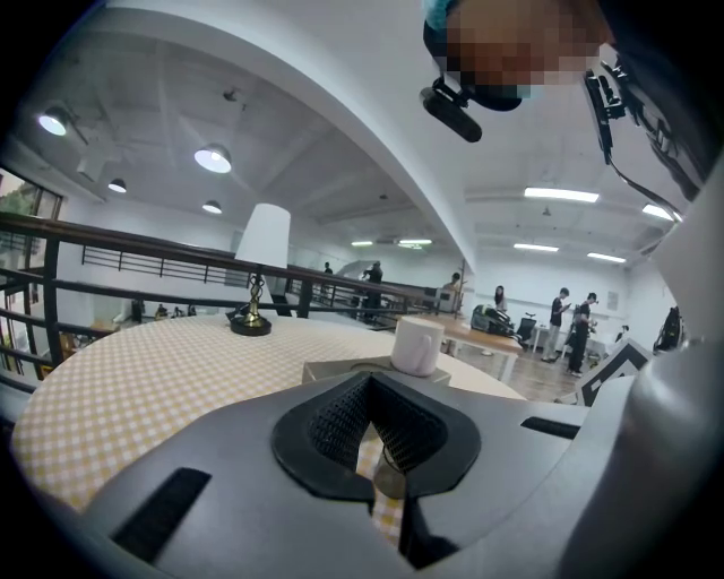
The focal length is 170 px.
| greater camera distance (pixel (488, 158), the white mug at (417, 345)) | pixel (488, 158) |
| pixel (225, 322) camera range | 0.44 metres |
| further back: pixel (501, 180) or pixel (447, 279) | pixel (447, 279) |
